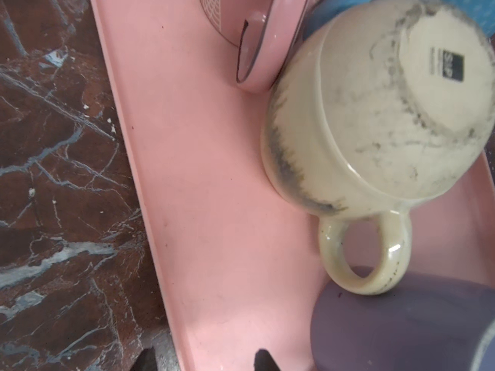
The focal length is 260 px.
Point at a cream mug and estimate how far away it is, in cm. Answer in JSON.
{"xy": [384, 102], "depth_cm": 9.7}
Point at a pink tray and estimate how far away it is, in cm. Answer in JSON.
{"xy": [242, 276], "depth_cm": 16.9}
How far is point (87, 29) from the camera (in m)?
0.163
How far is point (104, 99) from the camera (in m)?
0.162
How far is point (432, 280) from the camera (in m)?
0.134
